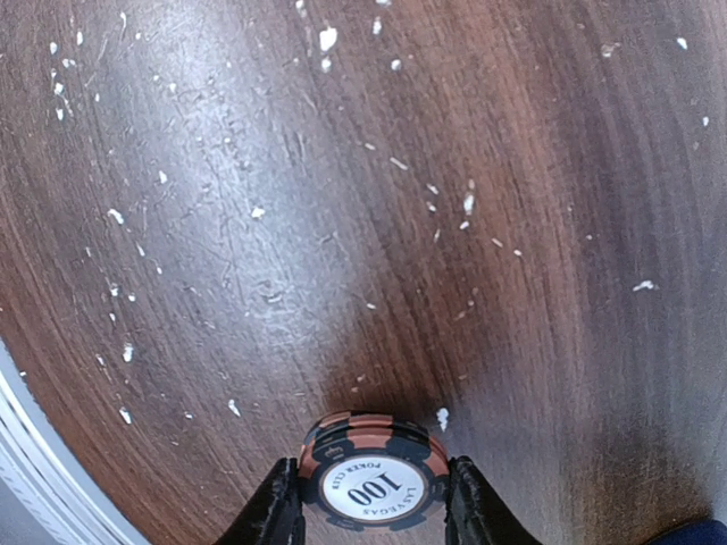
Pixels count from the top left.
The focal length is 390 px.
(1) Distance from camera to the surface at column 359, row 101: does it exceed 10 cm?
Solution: No.
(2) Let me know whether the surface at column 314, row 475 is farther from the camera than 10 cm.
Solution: No.
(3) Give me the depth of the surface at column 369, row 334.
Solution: 9.8 cm.
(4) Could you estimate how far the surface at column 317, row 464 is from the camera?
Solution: 8.4 cm.
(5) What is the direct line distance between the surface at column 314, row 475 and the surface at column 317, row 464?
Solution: 0.4 cm.
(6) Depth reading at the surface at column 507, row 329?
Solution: 9.4 cm.
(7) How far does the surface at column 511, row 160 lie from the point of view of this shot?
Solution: 8.1 cm.
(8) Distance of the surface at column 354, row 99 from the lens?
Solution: 8.0 cm.
